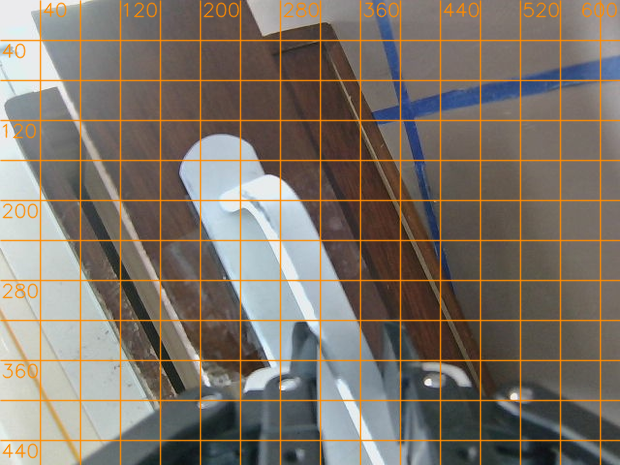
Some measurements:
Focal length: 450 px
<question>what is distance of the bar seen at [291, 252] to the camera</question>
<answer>approx. 0.137 m</answer>
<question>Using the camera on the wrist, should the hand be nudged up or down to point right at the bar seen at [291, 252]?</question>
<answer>up</answer>
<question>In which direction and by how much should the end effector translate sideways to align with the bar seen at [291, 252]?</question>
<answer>0.019 m to the left</answer>
